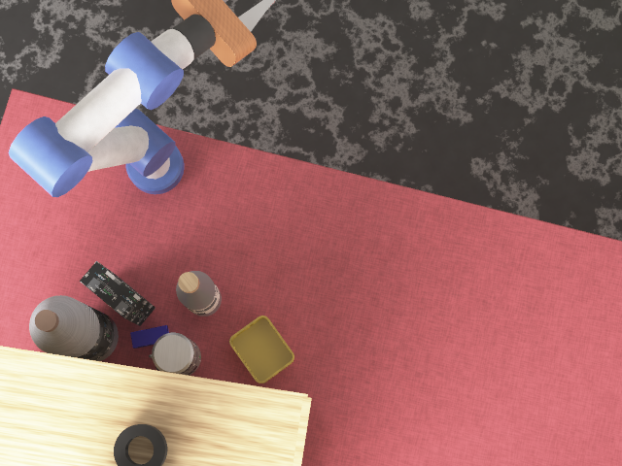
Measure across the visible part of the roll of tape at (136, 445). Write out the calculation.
Real span: about 5.8 cm
Edge pixels: (115, 445), (166, 445)
Span in pixels = 166 - 115 = 51 px
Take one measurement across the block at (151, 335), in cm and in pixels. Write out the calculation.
Real span: about 6.0 cm
Edge pixels: (131, 340), (166, 333)
Span in pixels = sqrt((166 - 131)^2 + (340 - 333)^2) = 36 px
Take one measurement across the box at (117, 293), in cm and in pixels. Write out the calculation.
Real span: about 4.2 cm
Edge pixels: (109, 304), (126, 283)
Span in pixels = sqrt((126 - 109)^2 + (304 - 283)^2) = 27 px
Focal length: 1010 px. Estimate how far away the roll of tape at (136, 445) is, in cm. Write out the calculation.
Depth = focal length * real span / span in pixels = 1010 * 5.8 / 51 = 114.9 cm
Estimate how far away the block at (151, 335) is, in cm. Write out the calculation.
Depth = focal length * real span / span in pixels = 1010 * 6.0 / 36 = 168.3 cm
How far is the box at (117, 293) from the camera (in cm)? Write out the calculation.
Depth = focal length * real span / span in pixels = 1010 * 4.2 / 27 = 157.1 cm
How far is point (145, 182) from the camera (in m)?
1.719
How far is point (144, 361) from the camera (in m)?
1.701
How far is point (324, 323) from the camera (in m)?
1.713
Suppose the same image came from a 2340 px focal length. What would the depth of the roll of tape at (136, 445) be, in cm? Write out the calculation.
Depth = focal length * real span / span in pixels = 2340 * 5.8 / 51 = 266.1 cm
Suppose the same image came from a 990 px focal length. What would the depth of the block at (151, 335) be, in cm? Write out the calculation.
Depth = focal length * real span / span in pixels = 990 * 6.0 / 36 = 165.0 cm
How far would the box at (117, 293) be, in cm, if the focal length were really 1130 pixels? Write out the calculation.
Depth = focal length * real span / span in pixels = 1130 * 4.2 / 27 = 175.8 cm
